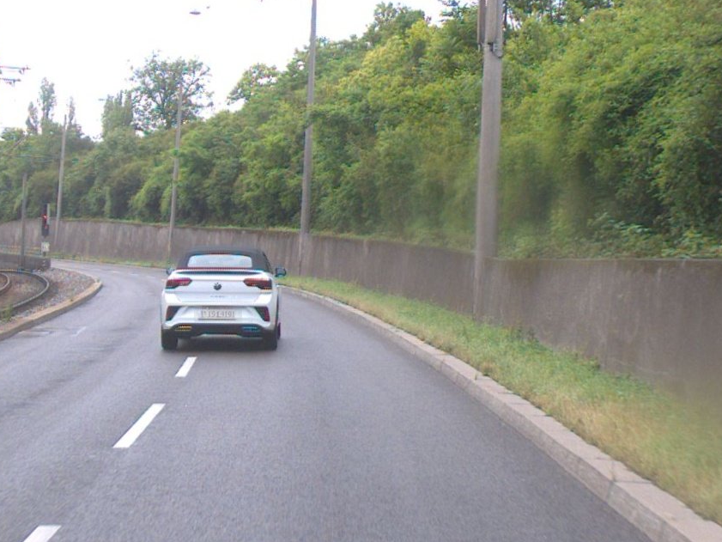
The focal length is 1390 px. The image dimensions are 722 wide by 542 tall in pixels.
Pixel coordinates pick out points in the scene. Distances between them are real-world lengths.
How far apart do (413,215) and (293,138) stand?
996 inches

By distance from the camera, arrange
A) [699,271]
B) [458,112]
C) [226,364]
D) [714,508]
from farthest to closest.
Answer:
[458,112] > [226,364] > [699,271] > [714,508]

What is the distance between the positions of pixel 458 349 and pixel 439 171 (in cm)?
1895

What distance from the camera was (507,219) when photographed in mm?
26424

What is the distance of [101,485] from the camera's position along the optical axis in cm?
874

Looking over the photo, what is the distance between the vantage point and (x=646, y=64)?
17.4 m

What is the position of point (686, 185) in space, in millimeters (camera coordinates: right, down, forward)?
(3678, -921, 15594)

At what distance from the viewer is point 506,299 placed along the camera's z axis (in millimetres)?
22175

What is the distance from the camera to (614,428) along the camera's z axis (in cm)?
1007

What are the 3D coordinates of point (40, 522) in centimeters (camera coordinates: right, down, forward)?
(-174, 130, 756)

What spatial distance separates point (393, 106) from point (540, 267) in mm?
27374

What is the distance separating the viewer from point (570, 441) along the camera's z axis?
10.2m

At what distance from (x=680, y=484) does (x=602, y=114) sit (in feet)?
32.9

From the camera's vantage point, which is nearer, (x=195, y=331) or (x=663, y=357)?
(x=663, y=357)

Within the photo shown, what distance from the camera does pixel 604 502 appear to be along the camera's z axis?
838 centimetres

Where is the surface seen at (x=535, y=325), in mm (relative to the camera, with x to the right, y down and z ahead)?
(2244, 666, 17856)

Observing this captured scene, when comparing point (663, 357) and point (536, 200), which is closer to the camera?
point (663, 357)

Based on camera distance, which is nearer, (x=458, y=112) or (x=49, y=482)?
(x=49, y=482)

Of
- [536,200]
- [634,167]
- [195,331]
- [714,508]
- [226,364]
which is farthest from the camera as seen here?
[536,200]

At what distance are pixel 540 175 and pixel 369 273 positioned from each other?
55.8ft

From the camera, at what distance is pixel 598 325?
15948 mm

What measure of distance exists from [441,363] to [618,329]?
350 centimetres

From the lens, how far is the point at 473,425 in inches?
471
